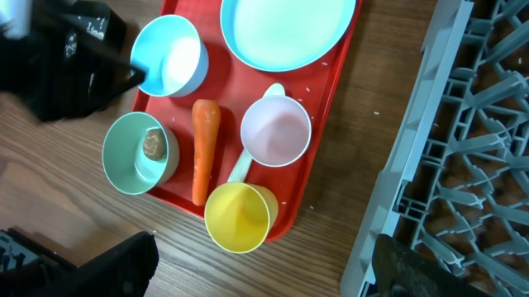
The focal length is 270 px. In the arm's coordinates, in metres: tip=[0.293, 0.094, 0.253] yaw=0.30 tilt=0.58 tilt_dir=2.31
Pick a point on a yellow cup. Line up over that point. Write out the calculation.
Yellow cup: at (241, 205)
Spot straight below the gripper: (317, 192)
Gap right in the image ≈ -0.095 m
Gap up in the image ≈ -0.018 m
Image right, in the arm's axes = (cos(yaw), sin(yaw)) = (cos(0.30), sin(0.30)) = (0.955, 0.296)
Image up, in the arm's axes = (-sin(yaw), cos(yaw)) = (-0.296, 0.955)
Move = gap right × image right + gap up × image up = -0.095 × (0.955, 0.296) + (-0.018) × (-0.296, 0.955) = (-0.085, -0.045) m
Goal = tip + move = (0.293, 0.094) + (-0.085, -0.045) = (0.208, 0.049) m
Length of the move = √((-0.085)² + (-0.045)²) = 0.096 m
Lined up before the move (within 0.02 m)? 0.096 ≥ 0.02, so no
